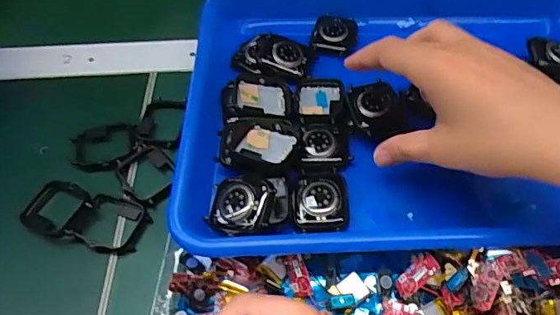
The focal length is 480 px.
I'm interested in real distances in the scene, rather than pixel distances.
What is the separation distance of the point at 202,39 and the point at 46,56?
0.159m

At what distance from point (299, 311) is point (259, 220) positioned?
110 mm

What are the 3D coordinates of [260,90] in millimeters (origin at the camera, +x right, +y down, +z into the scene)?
(-14, -51, 362)

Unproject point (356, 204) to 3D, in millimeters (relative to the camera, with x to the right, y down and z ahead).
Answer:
(52, 31, 319)

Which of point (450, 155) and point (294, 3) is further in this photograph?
point (294, 3)

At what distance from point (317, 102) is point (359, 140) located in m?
0.046

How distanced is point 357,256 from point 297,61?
161 mm

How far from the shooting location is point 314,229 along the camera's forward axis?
30.4 centimetres

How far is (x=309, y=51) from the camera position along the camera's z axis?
15.24 inches

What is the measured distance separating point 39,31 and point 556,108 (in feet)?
4.701

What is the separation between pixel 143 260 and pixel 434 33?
246mm

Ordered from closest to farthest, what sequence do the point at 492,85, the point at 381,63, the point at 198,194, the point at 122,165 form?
the point at 492,85 < the point at 381,63 < the point at 198,194 < the point at 122,165

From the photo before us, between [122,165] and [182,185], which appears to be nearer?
[182,185]

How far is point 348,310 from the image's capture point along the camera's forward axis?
0.945 feet

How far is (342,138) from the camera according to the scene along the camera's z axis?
1.118 feet

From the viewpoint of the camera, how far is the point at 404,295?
11.03 inches

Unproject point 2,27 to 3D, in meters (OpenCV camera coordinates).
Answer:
(-0.710, -0.334, 1.277)

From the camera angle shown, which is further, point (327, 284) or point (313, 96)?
point (313, 96)

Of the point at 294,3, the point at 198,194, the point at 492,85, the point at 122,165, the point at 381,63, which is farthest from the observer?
the point at 294,3

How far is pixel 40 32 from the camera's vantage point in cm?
137.0

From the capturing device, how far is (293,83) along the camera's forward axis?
0.370 metres

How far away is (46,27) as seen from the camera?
1.388 meters

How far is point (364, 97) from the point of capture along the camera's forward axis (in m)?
0.342
